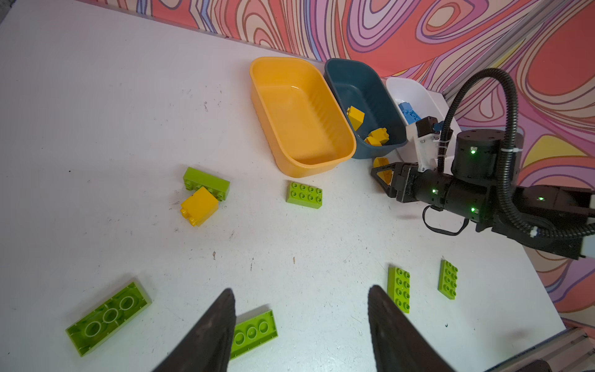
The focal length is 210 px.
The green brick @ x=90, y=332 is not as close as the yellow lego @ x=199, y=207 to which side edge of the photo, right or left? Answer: right
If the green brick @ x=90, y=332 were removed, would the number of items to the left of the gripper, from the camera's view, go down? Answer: yes
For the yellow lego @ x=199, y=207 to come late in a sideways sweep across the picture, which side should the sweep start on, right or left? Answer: right
